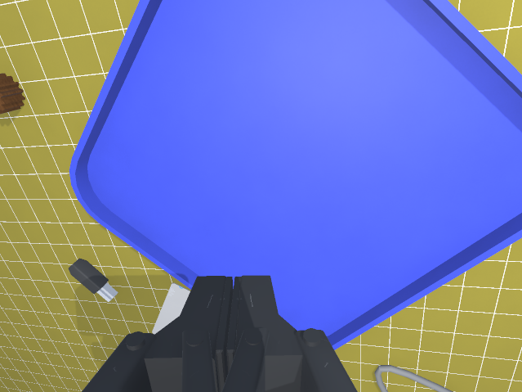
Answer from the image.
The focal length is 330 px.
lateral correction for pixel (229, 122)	Left: 1.2cm.
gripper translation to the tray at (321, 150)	Right: 4.8cm, up: 1.4cm, forward: 11.8cm.
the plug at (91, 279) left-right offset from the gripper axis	Left: 15.5cm.
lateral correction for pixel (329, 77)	Right.
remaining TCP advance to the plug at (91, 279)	16.3cm.
